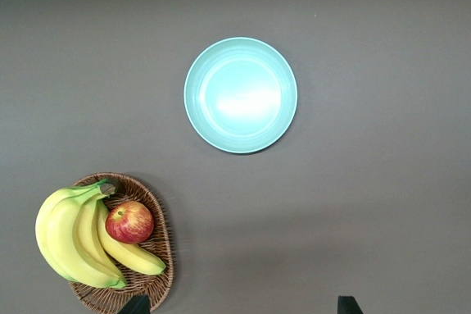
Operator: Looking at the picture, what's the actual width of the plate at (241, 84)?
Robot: 19.8 cm
